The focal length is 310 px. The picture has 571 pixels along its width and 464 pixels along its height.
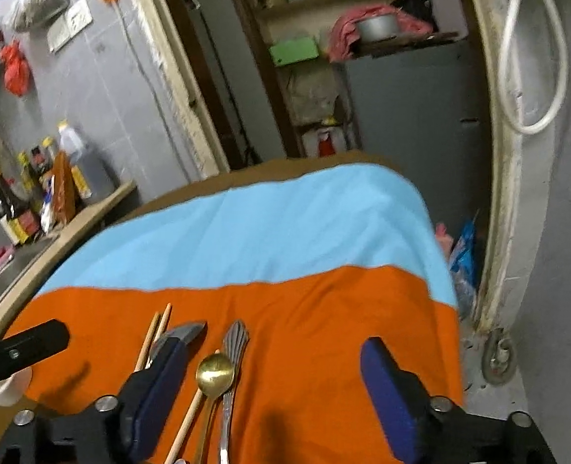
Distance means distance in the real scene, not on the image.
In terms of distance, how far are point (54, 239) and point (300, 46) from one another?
5.000ft

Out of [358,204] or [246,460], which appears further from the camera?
[358,204]

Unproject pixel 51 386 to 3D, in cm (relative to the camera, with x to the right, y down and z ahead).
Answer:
(-21.7, 13.7, 19.5)

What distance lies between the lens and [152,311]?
0.250m

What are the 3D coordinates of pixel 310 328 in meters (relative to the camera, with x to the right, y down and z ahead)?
(0.017, 0.063, 0.194)

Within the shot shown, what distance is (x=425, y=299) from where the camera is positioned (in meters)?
0.204

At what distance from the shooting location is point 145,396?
2.75 inches

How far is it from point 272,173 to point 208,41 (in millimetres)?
1647

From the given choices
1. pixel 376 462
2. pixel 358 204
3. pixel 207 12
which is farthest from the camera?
pixel 207 12

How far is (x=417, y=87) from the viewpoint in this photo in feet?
2.718

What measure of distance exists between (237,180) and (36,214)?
752 millimetres

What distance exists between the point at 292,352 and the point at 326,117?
5.928 ft

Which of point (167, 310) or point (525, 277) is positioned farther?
point (525, 277)

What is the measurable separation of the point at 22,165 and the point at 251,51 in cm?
137.1

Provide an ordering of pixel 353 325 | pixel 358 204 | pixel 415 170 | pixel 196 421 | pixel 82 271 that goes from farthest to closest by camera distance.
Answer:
pixel 415 170
pixel 82 271
pixel 358 204
pixel 353 325
pixel 196 421

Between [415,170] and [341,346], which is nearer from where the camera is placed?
[341,346]

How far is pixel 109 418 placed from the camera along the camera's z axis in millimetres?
59

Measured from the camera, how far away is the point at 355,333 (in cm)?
18.1

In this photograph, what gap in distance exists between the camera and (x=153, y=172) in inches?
29.08

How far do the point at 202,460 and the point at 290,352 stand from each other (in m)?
0.087

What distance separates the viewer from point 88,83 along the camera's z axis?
0.608 meters

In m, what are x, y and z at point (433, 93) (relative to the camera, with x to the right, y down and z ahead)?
(0.476, -0.454, 0.830)

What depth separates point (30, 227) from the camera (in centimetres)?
66.7
